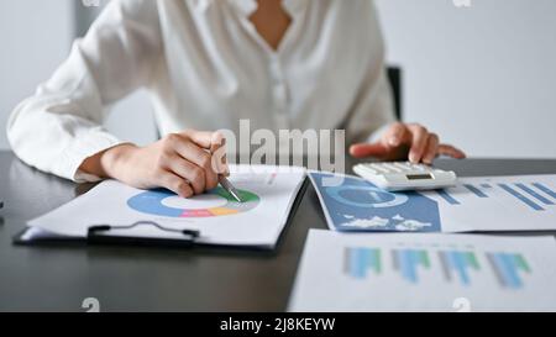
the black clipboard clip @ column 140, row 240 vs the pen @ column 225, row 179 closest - The black clipboard clip.
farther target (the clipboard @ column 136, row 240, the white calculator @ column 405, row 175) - The white calculator.
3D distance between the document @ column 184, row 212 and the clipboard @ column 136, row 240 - 82 mm.
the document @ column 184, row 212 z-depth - 786 mm.
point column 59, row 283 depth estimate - 645 mm.
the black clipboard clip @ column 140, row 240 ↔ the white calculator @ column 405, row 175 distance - 311 mm.
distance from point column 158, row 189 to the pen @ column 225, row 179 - 70 mm.
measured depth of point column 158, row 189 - 870 mm.
